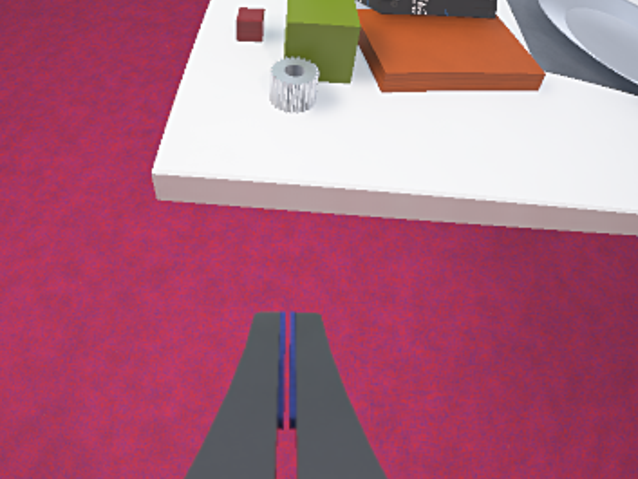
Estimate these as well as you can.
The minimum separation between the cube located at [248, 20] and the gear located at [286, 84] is 55 millimetres.
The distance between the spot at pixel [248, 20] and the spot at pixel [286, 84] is 88 millimetres.
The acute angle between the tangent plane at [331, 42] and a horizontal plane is 90 deg.
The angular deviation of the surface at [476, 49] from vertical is 90 deg.
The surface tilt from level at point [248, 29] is 88 deg.
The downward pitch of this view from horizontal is 55 deg.
